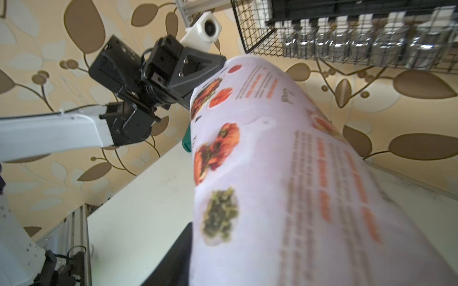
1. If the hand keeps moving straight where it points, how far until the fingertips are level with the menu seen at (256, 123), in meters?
0.016 meters.
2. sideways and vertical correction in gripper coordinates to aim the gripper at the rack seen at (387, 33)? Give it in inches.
Right by 6.3 inches, then up by 4.2 inches.
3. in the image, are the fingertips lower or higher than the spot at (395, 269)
Higher.
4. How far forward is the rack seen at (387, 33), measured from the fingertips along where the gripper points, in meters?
0.134 meters.
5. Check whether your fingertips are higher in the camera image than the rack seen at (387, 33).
No.
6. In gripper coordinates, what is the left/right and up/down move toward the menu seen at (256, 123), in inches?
Right by 0.5 inches, then up by 2.3 inches.
